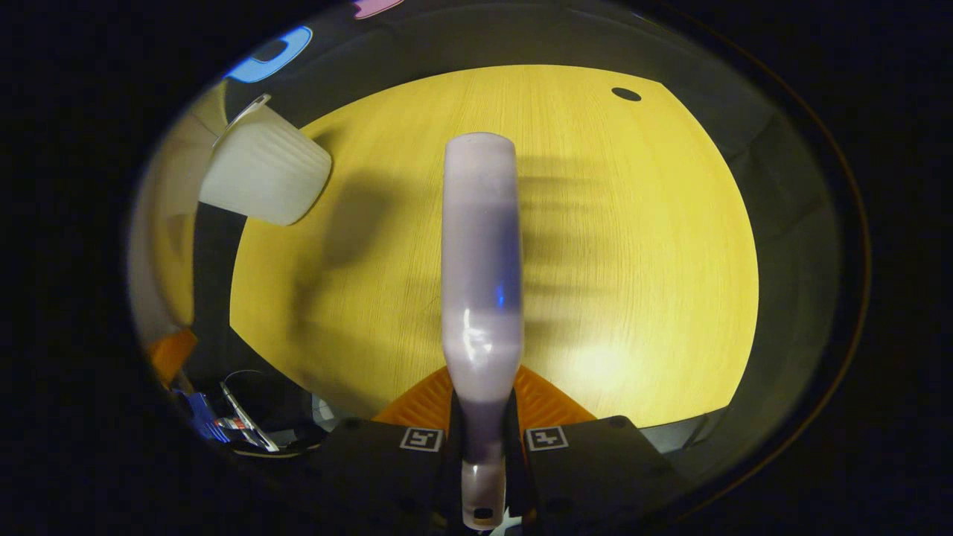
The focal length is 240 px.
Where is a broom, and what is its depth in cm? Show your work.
Location: (480, 253)
Opposite edges: (442, 333), (522, 331)
Size in the image = sqrt((522 - 442)**2 + (333 - 331)**2) = 80 px
Real size ~ 3.4 cm
Distance = focal length * real size / size in the image = 240 * 3.4 / 80 = 10.2 cm
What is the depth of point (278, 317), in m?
0.277
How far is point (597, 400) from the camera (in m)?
0.180
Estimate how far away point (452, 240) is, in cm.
9.7
